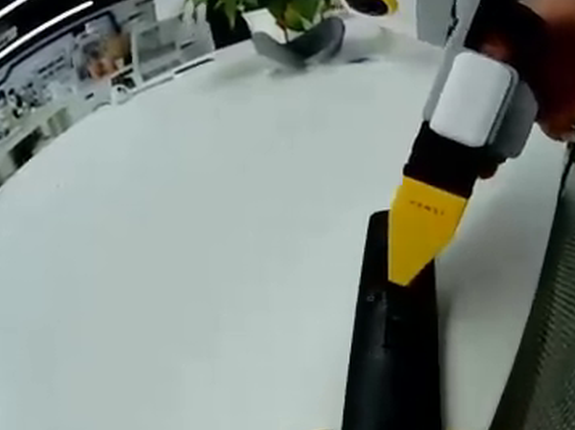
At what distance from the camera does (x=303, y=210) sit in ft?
0.78

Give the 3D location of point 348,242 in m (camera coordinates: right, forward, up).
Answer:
(0.037, 0.201, -0.016)

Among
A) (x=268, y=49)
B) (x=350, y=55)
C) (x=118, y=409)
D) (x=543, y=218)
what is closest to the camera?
(x=118, y=409)

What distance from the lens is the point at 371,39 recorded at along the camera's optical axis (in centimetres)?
76.6

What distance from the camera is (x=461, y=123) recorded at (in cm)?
10.2

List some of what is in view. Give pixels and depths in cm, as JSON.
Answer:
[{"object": "white table", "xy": [152, 318], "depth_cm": 19.2}, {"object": "black remote", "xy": [388, 366], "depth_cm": 11.6}]

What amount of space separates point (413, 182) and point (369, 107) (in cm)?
28.1

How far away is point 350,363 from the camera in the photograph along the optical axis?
0.13 meters

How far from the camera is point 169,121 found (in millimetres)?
507

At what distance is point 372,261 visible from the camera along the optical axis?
0.526 ft

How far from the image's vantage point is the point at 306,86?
1.598 feet

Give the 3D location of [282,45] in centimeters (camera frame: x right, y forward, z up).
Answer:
(-2.7, 52.7, 28.2)

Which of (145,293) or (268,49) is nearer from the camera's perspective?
(145,293)

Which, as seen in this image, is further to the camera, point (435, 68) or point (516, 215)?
point (435, 68)

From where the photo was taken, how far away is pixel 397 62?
1.766 ft

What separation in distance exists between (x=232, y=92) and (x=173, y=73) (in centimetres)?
54.4

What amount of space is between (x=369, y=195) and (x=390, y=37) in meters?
0.44

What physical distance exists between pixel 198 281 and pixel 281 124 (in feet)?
0.73
